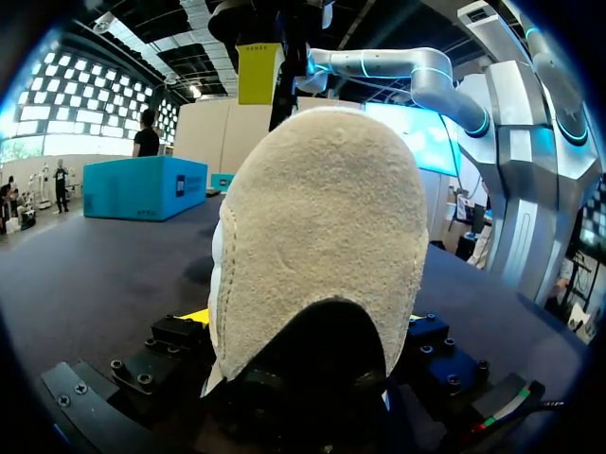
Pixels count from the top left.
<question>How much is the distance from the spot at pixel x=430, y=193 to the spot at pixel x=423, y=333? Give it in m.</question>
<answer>About 2.926 meters.</answer>
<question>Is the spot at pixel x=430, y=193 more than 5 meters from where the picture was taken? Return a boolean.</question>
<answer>False</answer>
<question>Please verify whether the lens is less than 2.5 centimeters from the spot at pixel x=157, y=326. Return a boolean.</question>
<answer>False</answer>
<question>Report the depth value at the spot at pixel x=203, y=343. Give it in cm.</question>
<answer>About 6.7 centimeters.</answer>
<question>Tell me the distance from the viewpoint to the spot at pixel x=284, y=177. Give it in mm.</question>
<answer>About 56 millimeters.</answer>
